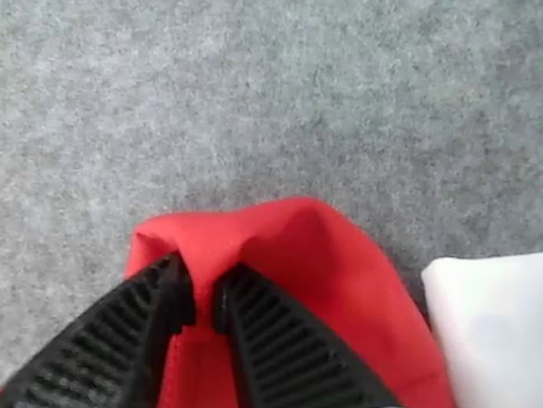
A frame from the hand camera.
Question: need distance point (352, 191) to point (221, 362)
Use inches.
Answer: approx. 2.2 in

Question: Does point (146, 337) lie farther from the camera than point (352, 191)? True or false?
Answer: false

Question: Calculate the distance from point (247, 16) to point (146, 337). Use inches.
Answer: approx. 3.9 in

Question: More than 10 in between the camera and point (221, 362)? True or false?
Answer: false

